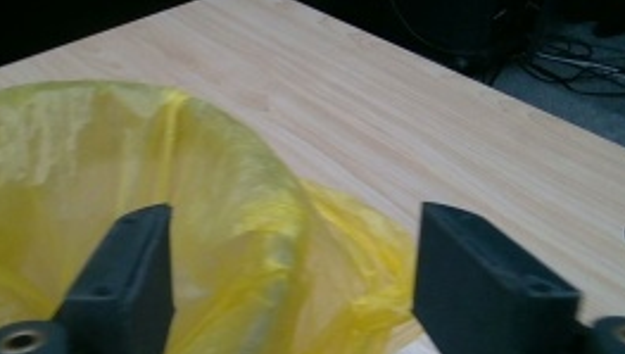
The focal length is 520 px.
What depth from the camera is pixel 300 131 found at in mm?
451

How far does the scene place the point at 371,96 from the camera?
1.634 ft

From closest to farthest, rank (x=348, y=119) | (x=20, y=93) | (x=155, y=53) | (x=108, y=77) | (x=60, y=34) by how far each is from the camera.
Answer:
(x=20, y=93), (x=348, y=119), (x=108, y=77), (x=155, y=53), (x=60, y=34)

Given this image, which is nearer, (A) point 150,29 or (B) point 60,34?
(A) point 150,29

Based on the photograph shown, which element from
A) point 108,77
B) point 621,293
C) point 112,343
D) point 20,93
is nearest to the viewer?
point 112,343

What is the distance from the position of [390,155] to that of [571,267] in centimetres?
15.1

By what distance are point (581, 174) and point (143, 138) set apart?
1.179 ft

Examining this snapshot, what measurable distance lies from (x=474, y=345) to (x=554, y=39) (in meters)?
2.169

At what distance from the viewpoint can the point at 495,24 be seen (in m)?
1.672

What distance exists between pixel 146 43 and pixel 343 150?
27.6cm

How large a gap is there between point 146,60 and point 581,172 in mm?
415

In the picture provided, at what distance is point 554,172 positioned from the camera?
1.393 ft

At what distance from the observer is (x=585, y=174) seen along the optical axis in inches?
16.71

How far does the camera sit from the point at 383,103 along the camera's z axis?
0.489 m

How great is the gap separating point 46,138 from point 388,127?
33.2cm

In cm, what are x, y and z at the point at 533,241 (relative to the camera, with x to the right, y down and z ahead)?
(14.8, 4.4, 36.7)

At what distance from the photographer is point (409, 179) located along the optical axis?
410mm

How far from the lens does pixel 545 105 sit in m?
1.683

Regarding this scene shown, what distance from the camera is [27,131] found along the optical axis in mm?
169

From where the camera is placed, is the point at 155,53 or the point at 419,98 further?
the point at 155,53

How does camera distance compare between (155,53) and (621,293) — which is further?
(155,53)

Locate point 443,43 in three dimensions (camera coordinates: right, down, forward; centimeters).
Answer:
(39.4, -40.7, 166.9)

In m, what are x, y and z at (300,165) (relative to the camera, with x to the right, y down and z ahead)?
(-0.011, -0.009, 0.417)
